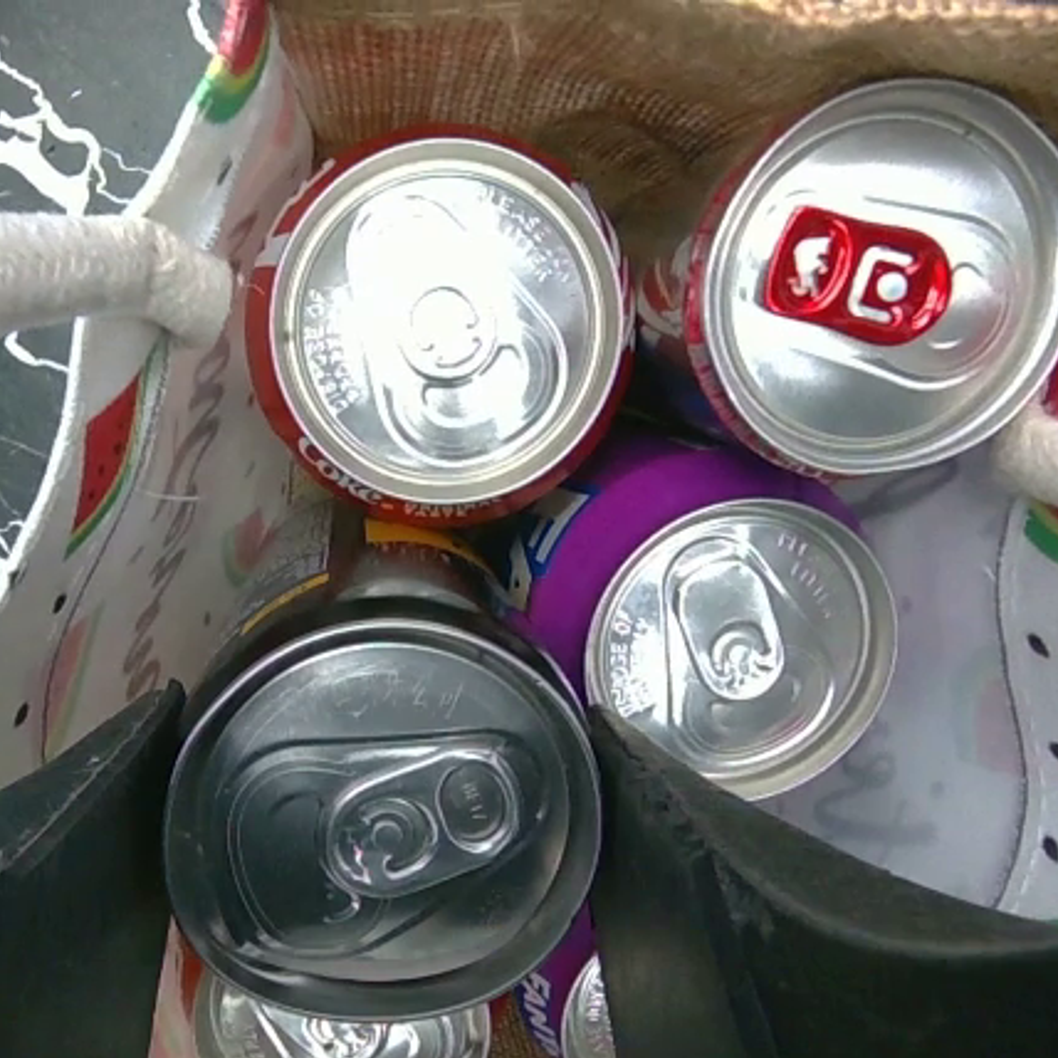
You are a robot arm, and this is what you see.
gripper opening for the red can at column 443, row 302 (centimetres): 5.9
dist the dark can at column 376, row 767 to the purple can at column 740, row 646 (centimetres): 7.7
